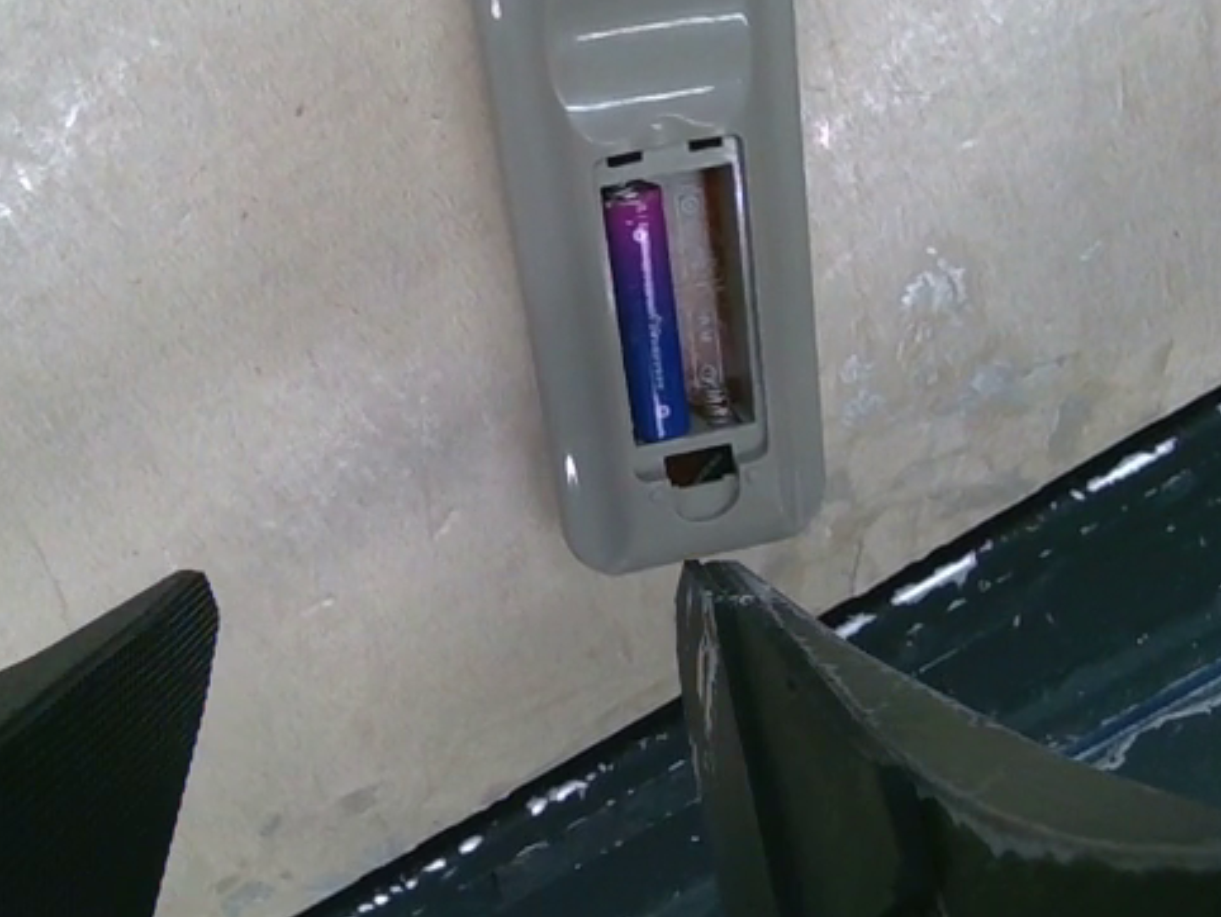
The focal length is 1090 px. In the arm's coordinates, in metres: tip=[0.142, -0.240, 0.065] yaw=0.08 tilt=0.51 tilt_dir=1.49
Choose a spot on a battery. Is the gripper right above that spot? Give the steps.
Battery: pixel (639, 257)
Going straight down, the gripper lands at: (443, 428)
Gap right in the image ≈ 0.031 m
Gap up in the image ≈ 0.037 m
Image right, in the arm's axes = (cos(yaw), sin(yaw)) = (cos(0.08), sin(0.08)) = (0.997, 0.080)
Image up, in the arm's axes = (-sin(yaw), cos(yaw)) = (-0.080, 0.997)
Move = gap right × image right + gap up × image up = 0.031 × (0.997, 0.080) + 0.037 × (-0.080, 0.997) = (0.028, 0.039) m
Target = tip + move = (0.142, -0.240) + (0.028, 0.039) = (0.170, -0.201) m
Length of the move = √(0.028² + 0.039²) = 0.048 m
Lined up (within 0.02 m)? 0.048 ≥ 0.02, so no
